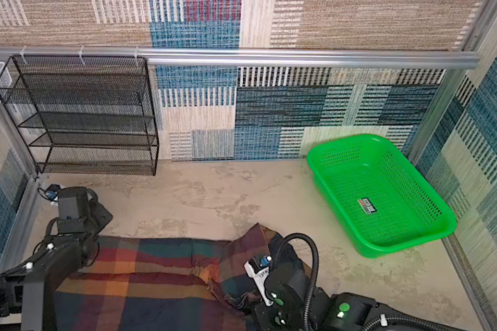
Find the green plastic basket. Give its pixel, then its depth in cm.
(382, 206), 111.6 cm
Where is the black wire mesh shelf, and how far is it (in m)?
(107, 124), 1.161 m
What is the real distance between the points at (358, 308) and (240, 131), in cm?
72.6
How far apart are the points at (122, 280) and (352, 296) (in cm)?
57.0
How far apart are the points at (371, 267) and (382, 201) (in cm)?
22.8
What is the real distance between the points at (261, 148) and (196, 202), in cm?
28.6
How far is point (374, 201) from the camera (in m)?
1.13
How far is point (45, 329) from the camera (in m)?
0.49
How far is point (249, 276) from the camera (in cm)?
75.2
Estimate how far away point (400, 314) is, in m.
0.55
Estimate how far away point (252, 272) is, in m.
0.74
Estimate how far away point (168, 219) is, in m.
1.10
